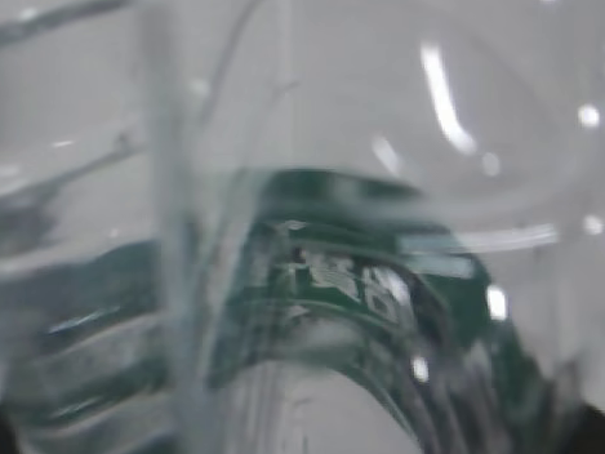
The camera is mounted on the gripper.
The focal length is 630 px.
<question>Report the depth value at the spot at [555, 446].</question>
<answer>~72 millimetres</answer>
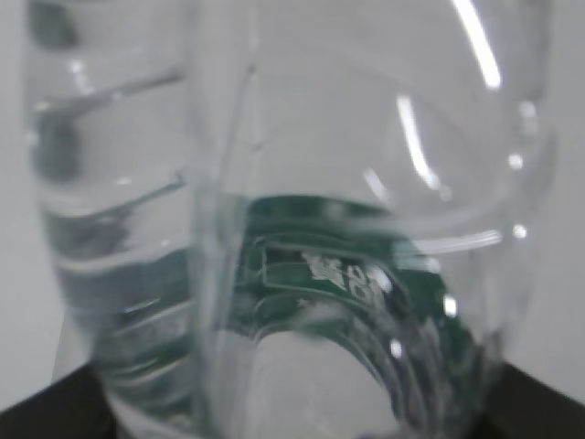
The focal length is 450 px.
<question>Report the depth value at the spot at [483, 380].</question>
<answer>~74 millimetres</answer>
